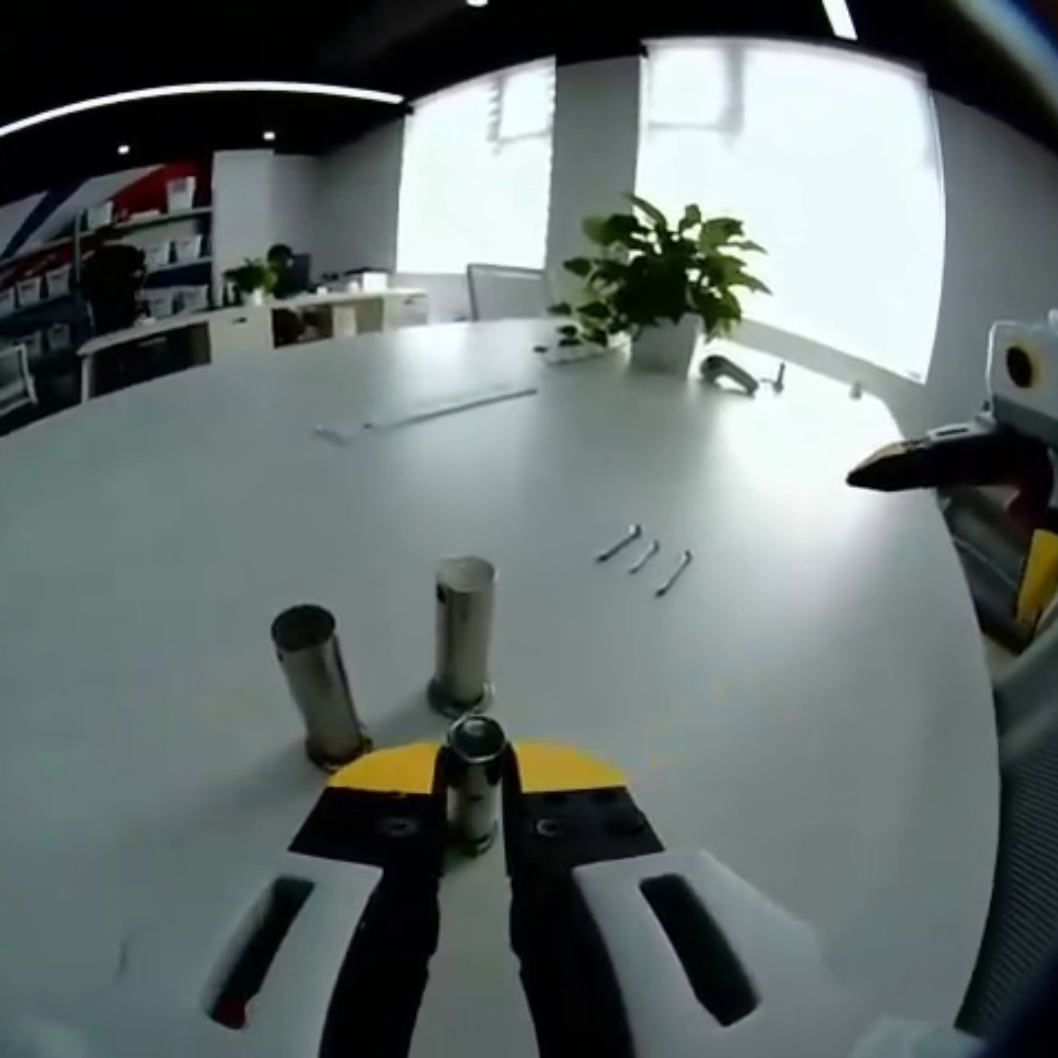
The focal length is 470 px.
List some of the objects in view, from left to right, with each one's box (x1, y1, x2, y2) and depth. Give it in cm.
1. white desk: [77, 289, 428, 401]; 231.1 cm
2. white cabinet: [207, 306, 273, 364]; 228.3 cm
3. green potted plant: [225, 258, 278, 304]; 255.9 cm
4. white cabinet: [384, 293, 430, 331]; 291.9 cm
5. office chair: [467, 264, 553, 320]; 159.0 cm
6. green potted plant: [551, 194, 771, 375]; 71.8 cm

